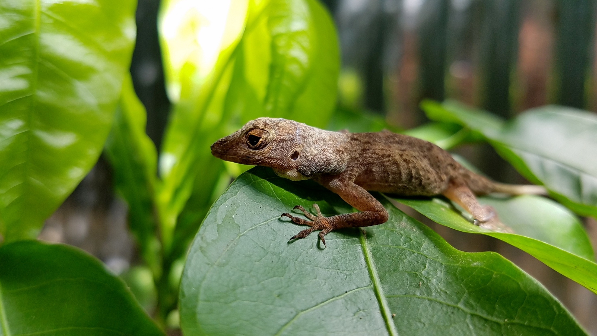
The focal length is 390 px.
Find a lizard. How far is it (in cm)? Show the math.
Position in the image: (361, 169)
Endpoints: (213, 143), (542, 193)
Size in the image = sqrt((542 - 213)^2 + (193 - 143)^2) = 333 px
Real size: about 5.5 cm
Distance from the camera = focal length * real size / size in the image = 390 * 5.5 / 333 = 6.4 cm
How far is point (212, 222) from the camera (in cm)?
4.3
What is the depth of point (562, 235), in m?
0.072
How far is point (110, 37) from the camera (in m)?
0.050
